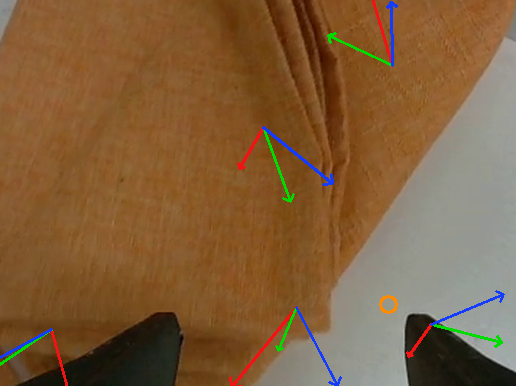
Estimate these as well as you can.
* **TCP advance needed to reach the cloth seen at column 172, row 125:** 154 mm
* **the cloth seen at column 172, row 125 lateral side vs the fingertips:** left
